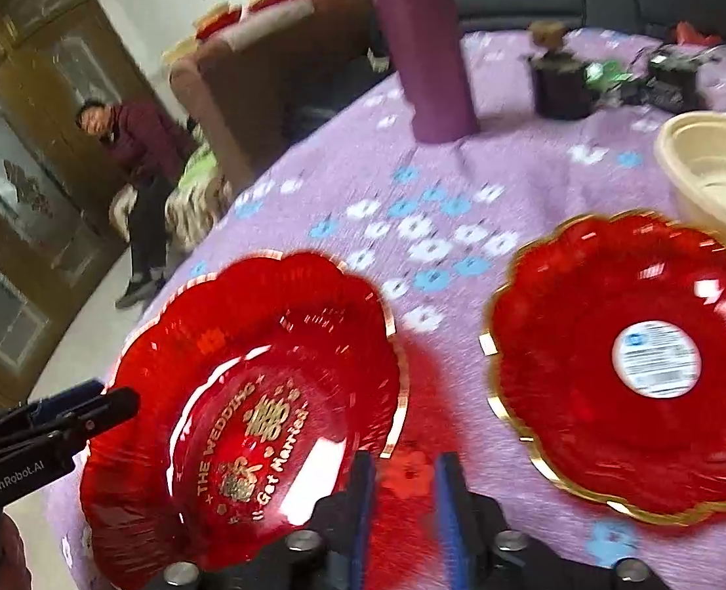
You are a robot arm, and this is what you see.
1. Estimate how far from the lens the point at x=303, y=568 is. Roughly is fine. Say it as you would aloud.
Six centimetres
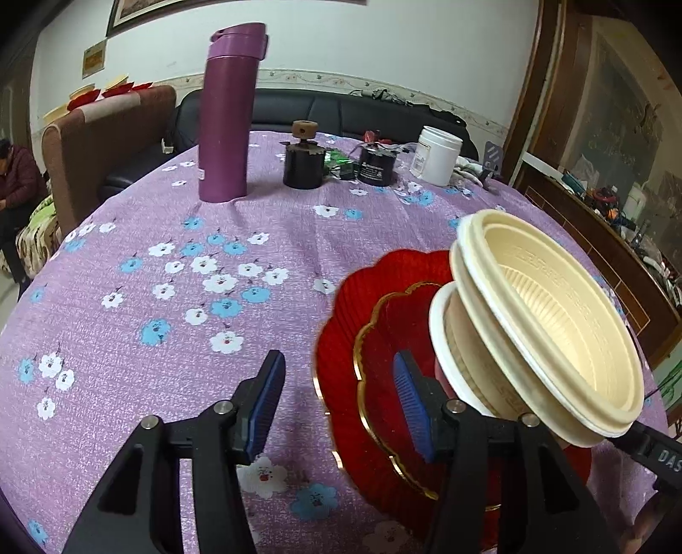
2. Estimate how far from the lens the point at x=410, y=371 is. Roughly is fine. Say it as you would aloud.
Ten centimetres
